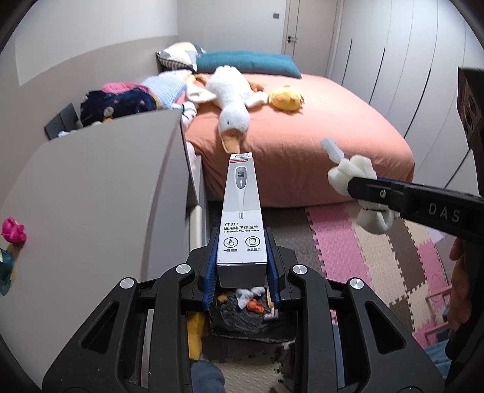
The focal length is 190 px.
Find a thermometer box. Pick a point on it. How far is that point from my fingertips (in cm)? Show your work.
Where the fingertips would meet: pixel (243, 241), depth ≈ 13.1 cm
Thermometer box: pixel (241, 251), depth ≈ 9.6 cm
Ahead = object depth − fingertip depth = 9.6 − 13.1 = -3.5 cm
Right of the fingertips ≈ -0.1 cm
Down from the fingertips ≈ -0.3 cm
Straight-line distance = √(ahead² + right² + down²) = √((-3.5)² + (-0.1)² + (-0.3)²) = 3.5 cm
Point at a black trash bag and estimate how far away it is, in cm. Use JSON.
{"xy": [229, 321], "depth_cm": 67.3}
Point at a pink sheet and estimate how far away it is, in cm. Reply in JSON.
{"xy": [293, 165], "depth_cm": 85.7}
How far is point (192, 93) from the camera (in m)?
0.899
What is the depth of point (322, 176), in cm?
92.8
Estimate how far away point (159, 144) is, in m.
0.258
